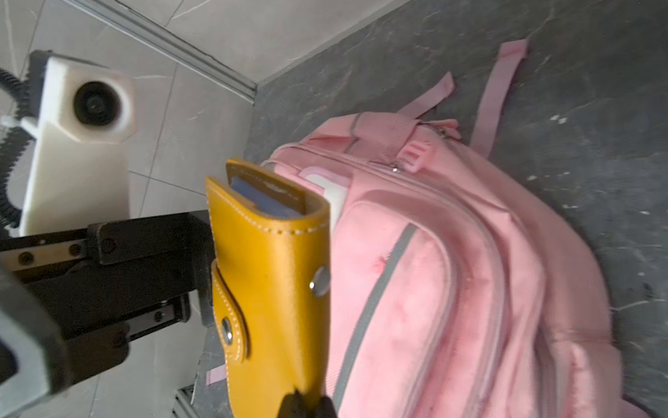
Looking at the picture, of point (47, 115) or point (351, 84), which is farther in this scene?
point (351, 84)

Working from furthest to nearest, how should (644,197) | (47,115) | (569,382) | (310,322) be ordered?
(644,197) > (569,382) > (47,115) > (310,322)

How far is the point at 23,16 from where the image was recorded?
1.901 ft

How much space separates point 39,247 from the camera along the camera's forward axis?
143 mm

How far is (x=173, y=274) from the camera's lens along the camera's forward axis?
19.1cm

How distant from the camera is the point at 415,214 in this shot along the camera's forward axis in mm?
296

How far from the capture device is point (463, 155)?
0.33 metres

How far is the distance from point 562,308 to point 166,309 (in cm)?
25.8

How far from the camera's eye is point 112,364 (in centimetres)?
15.4

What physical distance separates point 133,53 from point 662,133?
845 mm

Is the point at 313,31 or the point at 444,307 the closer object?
the point at 444,307

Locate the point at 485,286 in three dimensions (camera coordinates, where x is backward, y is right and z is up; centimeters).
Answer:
(-25.7, 11.1, -5.4)

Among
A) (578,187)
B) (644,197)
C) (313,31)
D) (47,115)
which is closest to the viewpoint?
(47,115)

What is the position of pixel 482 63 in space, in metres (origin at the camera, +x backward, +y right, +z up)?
(-0.390, 0.162, 0.150)

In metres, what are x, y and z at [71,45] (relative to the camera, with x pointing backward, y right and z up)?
(-0.628, -0.519, 0.302)

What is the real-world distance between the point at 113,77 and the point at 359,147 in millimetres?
292

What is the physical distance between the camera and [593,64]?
31.1 cm

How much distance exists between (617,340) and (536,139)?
166 millimetres

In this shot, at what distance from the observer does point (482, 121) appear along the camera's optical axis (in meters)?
0.37

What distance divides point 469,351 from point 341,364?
4.69 inches

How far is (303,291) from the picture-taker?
0.07 metres

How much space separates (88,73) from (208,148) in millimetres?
705
